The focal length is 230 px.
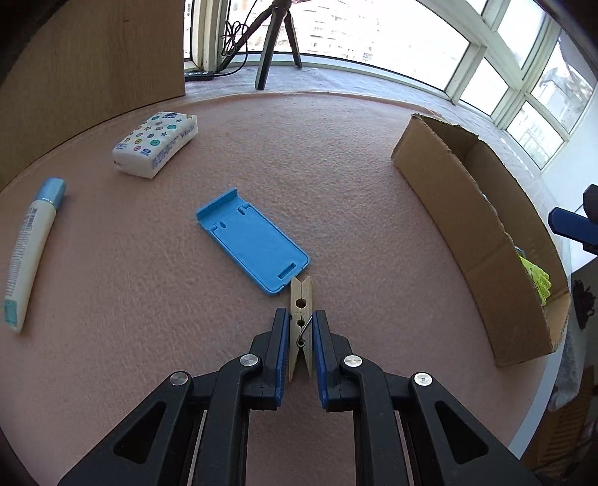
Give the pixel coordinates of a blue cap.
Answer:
[52,191]

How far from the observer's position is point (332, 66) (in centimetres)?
41.0

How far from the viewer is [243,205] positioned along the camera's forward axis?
0.157 metres

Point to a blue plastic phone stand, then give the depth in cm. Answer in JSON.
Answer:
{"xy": [250, 241], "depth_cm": 14.5}

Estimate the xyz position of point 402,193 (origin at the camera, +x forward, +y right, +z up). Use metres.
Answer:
(0.207, 0.101, 0.061)

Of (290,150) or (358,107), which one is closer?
(290,150)

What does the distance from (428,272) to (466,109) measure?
1096 mm

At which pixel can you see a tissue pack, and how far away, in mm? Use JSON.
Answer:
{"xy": [157, 144], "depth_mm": 145}

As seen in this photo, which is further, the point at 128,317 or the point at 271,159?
the point at 271,159

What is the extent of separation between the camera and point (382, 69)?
488 mm

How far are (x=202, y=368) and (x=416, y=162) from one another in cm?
24.4

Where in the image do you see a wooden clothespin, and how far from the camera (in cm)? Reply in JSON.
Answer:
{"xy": [301, 299], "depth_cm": 13.1}

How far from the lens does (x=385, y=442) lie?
0.131ft

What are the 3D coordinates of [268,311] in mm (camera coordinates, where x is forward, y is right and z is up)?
(129, -18, -33)

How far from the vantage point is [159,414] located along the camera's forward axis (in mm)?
49

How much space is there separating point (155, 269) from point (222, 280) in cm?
4.7

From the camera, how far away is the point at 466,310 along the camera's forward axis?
0.155 meters

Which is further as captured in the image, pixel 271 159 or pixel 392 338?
pixel 271 159

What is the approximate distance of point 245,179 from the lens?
176 millimetres

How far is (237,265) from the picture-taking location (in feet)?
0.457

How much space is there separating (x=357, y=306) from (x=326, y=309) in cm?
2.1
